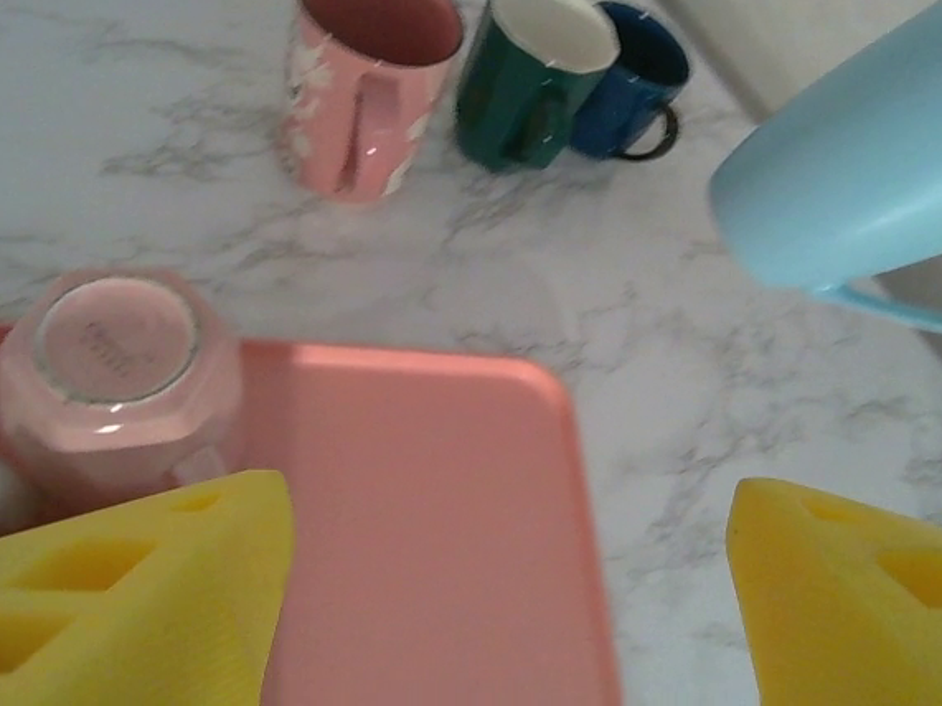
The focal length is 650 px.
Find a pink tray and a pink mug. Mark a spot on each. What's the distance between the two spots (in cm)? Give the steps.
Pink tray: at (444, 586), depth ≈ 31.2 cm
Pink mug: at (378, 30), depth ≈ 36.5 cm
Difference across the image ≈ 29.6 cm
Depth difference = 36.5 − 31.2 = 5.3 cm
Distance = √(difference across the image² + depth difference²) = √(29.6² + 5.3²) = 30.1 cm
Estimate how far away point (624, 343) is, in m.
0.435
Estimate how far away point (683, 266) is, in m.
0.497
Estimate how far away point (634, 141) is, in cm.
50.2
